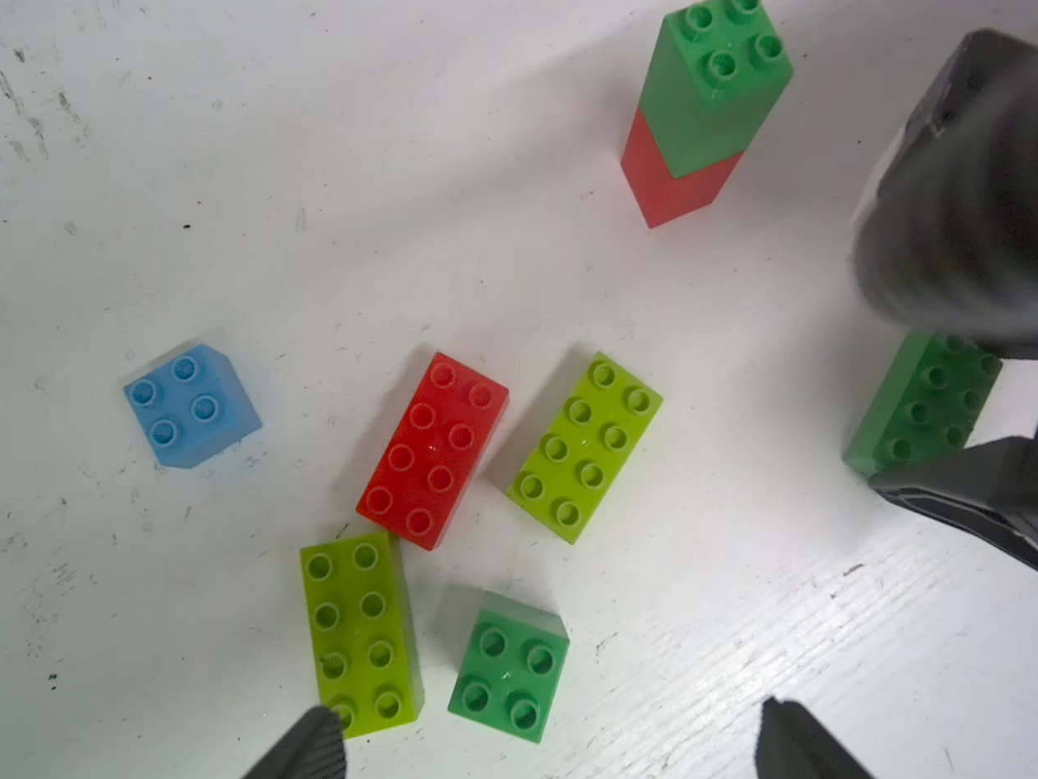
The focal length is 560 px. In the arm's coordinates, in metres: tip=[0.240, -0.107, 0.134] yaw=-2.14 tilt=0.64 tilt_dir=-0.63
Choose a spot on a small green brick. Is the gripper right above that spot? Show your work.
Small green brick: pixel (509, 668)
Going straight down, the gripper lands at: (547, 632)
Offset right in the picture ≈ -0.012 m
Offset up in the picture ≈ -0.010 m
Picture right, in the arm's axes = (cos(yaw), sin(yaw)) = (cos(-2.14), sin(-2.14)) = (-0.539, -0.842)
Picture up, in the arm's axes = (-sin(yaw), cos(yaw)) = (0.842, -0.539)
Move = offset right · picture right + offset up · picture up = -0.012 · (-0.539, -0.842) + (-0.010) · (0.842, -0.539) = (-0.002, 0.015) m
Target = tip + move = (0.240, -0.107) + (-0.002, 0.015) = (0.238, -0.092) m
Distance to move = √((-0.002)² + 0.015²) = 0.015 m
Lined up (within 0.02 m)? 0.015 < 0.02, so yes
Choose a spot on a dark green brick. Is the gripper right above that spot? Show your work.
Dark green brick: pixel (920, 406)
Going straight down, the gripper lands at: (547, 632)
Offset right in the picture ≈ 0.145 m
Offset up in the picture ≈ 0.075 m
Picture right, in the arm's axes = (cos(yaw), sin(yaw)) = (cos(-2.14), sin(-2.14)) = (-0.539, -0.842)
Picture up, in the arm's axes = (-sin(yaw), cos(yaw)) = (0.842, -0.539)
Move = offset right · picture right + offset up · picture up = 0.145 · (-0.539, -0.842) + 0.075 · (0.842, -0.539) = (-0.015, -0.163) m
Target = tip + move = (0.240, -0.107) + (-0.015, -0.163) = (0.225, -0.270) m
Distance to move = √((-0.015)² + (-0.163)²) = 0.164 m
Lined up (within 0.02 m)? 0.164 ≥ 0.02, so no
